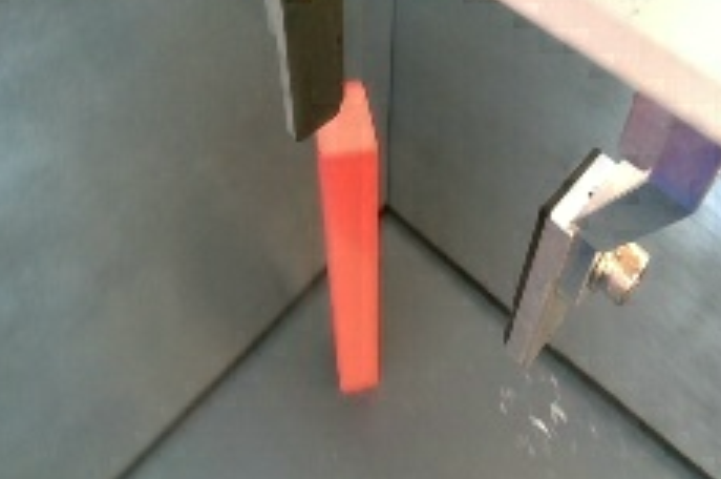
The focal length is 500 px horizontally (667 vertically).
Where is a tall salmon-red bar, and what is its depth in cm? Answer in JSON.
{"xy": [347, 146], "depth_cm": 22.3}
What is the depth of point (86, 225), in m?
0.289
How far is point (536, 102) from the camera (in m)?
0.350
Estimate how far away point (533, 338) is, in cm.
13.5
